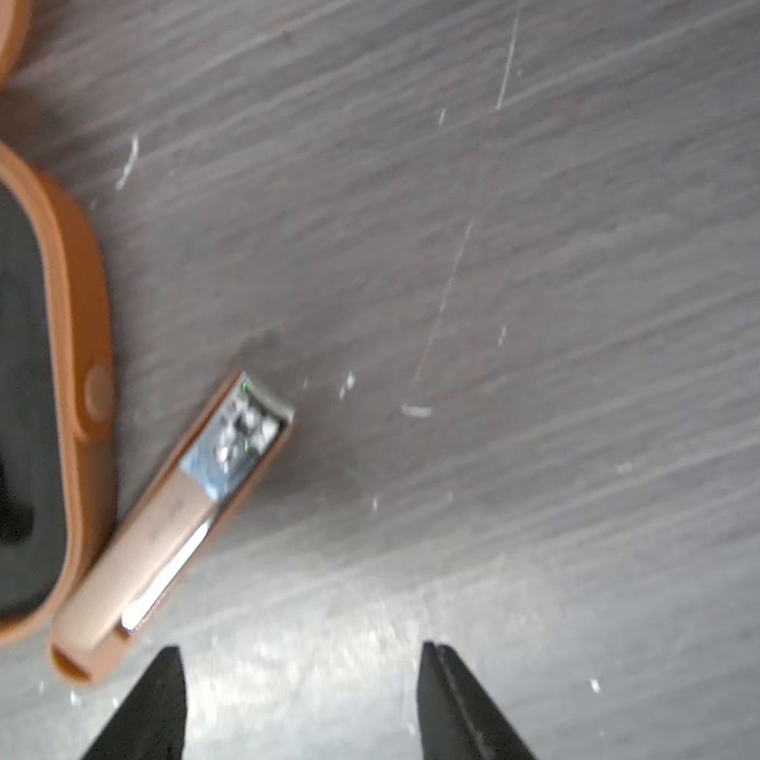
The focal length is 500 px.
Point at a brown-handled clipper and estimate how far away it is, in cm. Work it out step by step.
Location: (237, 435)
Endpoints: (60, 671), (270, 392)
Apparent span = sqrt((270 - 60)^2 + (671 - 392)^2) = 349 px
Real span: about 8.6 cm
Distance = focal length * real span / apparent span = 500 * 8.6 / 349 = 12.3 cm
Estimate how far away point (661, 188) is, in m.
0.115
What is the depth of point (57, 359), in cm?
10.6
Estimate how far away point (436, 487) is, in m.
0.124
